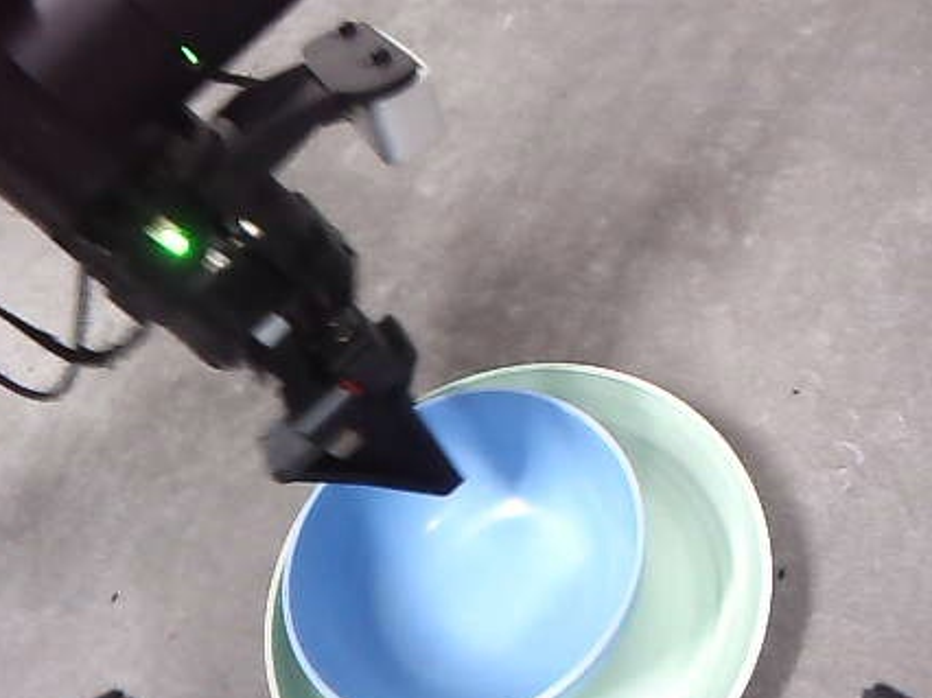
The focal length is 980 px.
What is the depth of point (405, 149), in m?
0.303
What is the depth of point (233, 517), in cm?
46.4
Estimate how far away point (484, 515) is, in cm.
42.0
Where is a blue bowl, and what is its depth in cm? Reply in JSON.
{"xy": [443, 615], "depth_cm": 39.9}
